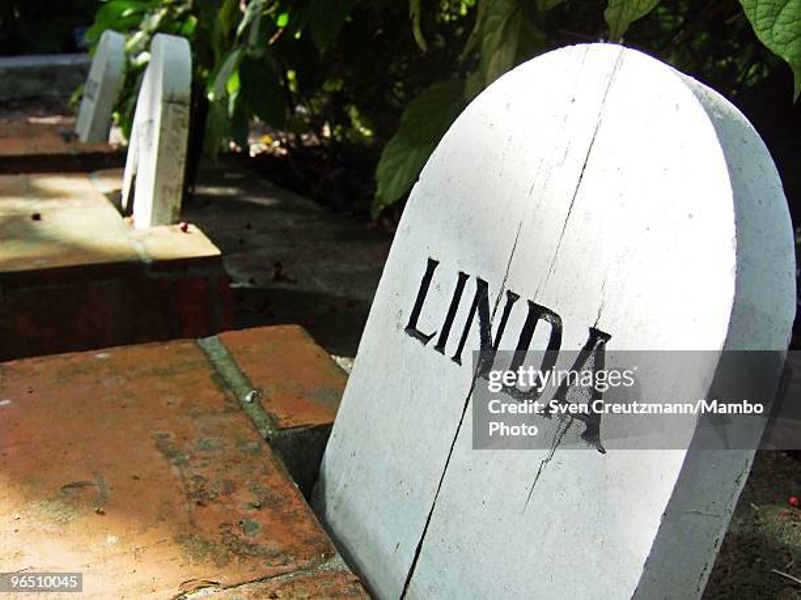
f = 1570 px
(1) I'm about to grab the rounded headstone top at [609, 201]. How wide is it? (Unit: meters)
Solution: Around 0.273 meters.
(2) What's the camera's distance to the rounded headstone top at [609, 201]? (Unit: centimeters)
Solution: Around 116.8 centimeters.
